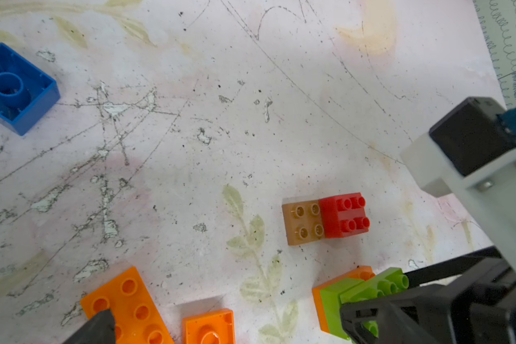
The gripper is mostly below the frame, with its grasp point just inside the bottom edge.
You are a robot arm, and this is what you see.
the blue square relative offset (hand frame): 5.2 in to the left, 2.3 in up and 3.6 in forward.
